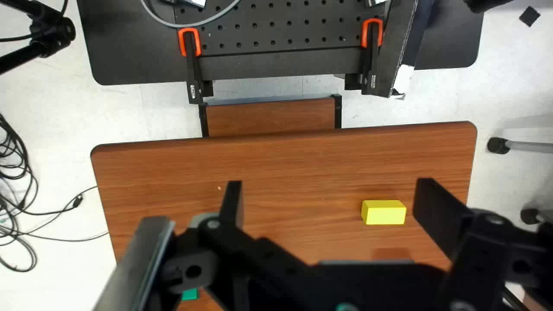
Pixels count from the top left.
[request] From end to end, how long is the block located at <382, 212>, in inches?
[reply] 2.7 in
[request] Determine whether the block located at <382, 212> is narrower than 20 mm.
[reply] no
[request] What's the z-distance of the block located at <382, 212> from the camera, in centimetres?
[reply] 49.9 cm
